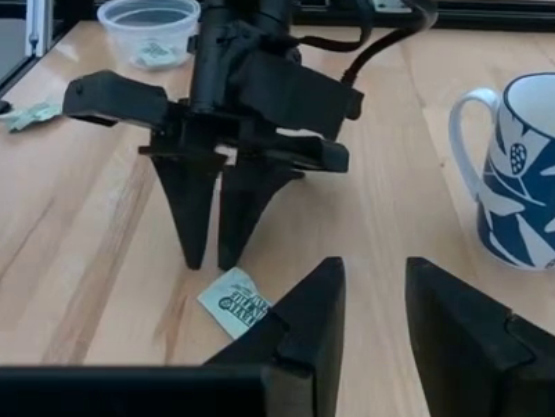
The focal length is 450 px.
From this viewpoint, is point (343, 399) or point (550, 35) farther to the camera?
point (550, 35)

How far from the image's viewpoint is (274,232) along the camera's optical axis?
312mm

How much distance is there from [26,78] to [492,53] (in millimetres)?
519

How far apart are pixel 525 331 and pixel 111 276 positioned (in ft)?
0.879

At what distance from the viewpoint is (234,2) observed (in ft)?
0.834

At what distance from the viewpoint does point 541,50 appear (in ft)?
1.682

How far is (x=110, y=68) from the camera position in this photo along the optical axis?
0.498 meters

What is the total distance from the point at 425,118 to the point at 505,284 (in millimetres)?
195

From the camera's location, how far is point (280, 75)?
0.230m

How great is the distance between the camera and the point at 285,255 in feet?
0.976

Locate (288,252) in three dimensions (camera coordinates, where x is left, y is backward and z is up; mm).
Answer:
(-8, -298, -29)

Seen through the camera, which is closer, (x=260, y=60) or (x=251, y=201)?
(x=260, y=60)

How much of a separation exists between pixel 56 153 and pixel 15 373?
15.36 inches

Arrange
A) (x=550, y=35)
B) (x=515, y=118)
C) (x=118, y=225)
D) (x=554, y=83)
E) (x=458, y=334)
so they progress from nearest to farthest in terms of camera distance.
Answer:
(x=458, y=334)
(x=515, y=118)
(x=554, y=83)
(x=118, y=225)
(x=550, y=35)

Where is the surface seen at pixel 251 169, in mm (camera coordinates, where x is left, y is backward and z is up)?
(16, -287, 25)

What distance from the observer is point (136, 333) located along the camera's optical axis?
0.857 feet

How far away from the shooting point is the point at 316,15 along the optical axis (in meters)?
0.566
